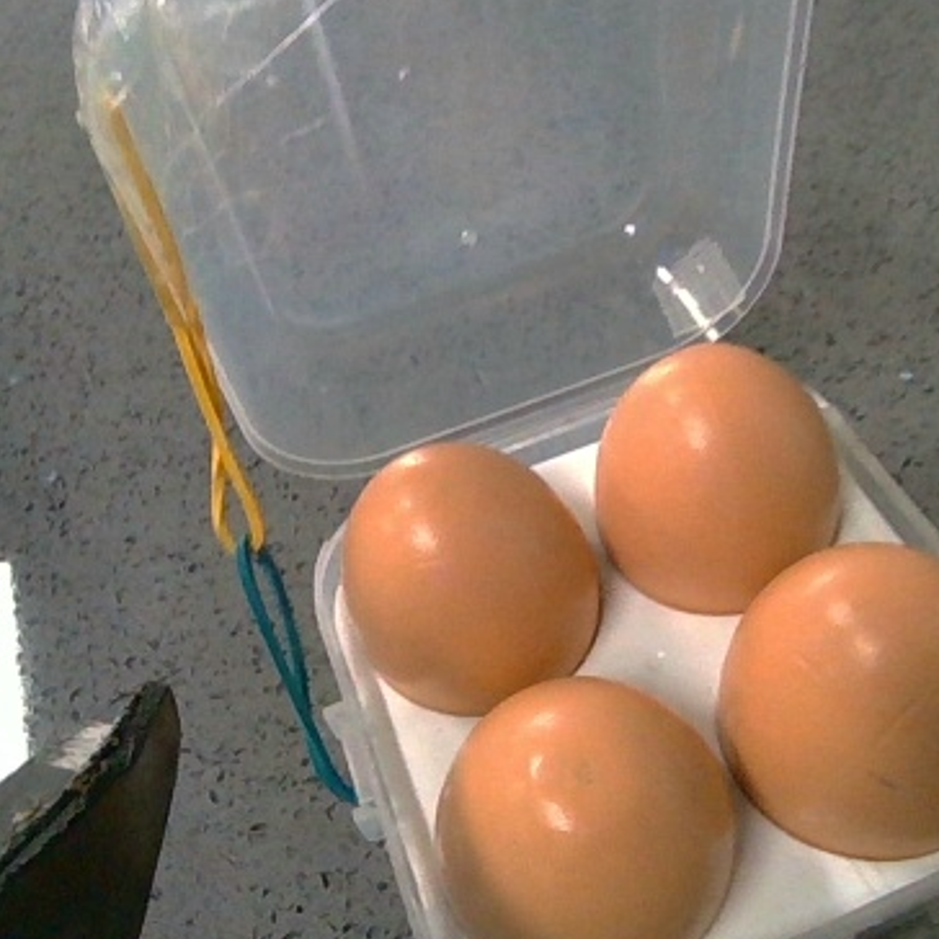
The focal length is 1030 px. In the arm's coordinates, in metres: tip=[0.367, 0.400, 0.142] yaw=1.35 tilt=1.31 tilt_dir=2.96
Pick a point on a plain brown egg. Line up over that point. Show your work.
Plain brown egg: at (584, 829)
Where the gripper would land: (601, 896)
Gap right in the image ~ -0.002 m
Gap up in the image ~ 0.007 m
Image right, in the arm's axes = (cos(yaw), sin(yaw)) = (cos(1.35), sin(1.35)) = (0.219, 0.976)
Image up, in the arm's axes = (-sin(yaw), cos(yaw)) = (-0.976, 0.219)
Move = gap right * image right + gap up * image up = -0.002 * (0.219, 0.976) + 0.007 * (-0.976, 0.219) = (-0.007, 0.000) m
New position = tip + move = (0.367, 0.400) + (-0.007, 0.000) = (0.360, 0.400) m
Distance to move = sqrt((-0.007)**2 + 0.000**2) = 0.007 m
Lined up before moving (within 0.02 m)? 0.007 < 0.02, so yes
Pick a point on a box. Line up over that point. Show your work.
Box: at (880, 906)
Where the gripper would land: (601, 896)
Gap right in the image ~ 0.038 m
Gap up in the image ~ 0.004 m
Image right, in the arm's axes = (cos(yaw), sin(yaw)) = (cos(1.35), sin(1.35)) = (0.219, 0.976)
Image up, in the arm's axes = (-sin(yaw), cos(yaw)) = (-0.976, 0.219)
Move = gap right * image right + gap up * image up = 0.038 * (0.219, 0.976) + 0.004 * (-0.976, 0.219) = (0.004, 0.038) m
New position = tip + move = (0.367, 0.400) + (0.004, 0.038) = (0.371, 0.438) m
Distance to move = sqrt(0.004**2 + 0.038**2) = 0.038 m
Lined up before moving (within 0.02 m)? 0.038 >= 0.02, so no
